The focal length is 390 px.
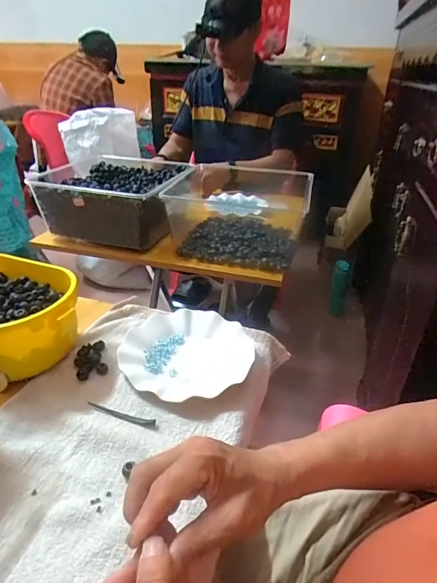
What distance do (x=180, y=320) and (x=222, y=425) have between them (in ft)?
0.653

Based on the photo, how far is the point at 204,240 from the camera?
90.1 cm

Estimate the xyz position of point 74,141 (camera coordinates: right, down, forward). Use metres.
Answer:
(-0.548, -0.569, 1.467)

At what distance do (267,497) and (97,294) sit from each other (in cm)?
154.5

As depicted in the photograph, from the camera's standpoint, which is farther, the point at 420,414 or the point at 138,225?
the point at 138,225

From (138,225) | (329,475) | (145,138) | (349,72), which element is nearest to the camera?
(329,475)

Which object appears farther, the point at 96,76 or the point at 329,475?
the point at 96,76

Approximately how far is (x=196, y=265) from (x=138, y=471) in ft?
1.921

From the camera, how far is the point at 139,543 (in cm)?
27.5

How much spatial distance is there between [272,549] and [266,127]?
1.332 m

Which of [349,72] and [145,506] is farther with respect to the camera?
[349,72]

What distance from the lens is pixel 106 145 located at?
4.849 ft

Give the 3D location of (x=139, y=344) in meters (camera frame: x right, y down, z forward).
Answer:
(-0.115, 0.078, 0.565)

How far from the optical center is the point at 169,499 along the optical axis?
281 mm

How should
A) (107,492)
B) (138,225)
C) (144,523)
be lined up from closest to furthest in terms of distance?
(144,523) < (107,492) < (138,225)

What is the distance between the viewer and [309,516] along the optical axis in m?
0.416

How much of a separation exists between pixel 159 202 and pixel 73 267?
1.008 meters

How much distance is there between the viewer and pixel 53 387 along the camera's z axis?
0.500m

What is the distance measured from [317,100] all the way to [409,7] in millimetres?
442

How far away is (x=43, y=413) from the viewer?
0.472 meters

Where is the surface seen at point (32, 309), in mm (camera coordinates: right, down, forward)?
(-247, 23, 514)

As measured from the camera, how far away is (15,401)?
479 millimetres

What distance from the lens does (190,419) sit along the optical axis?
461 millimetres
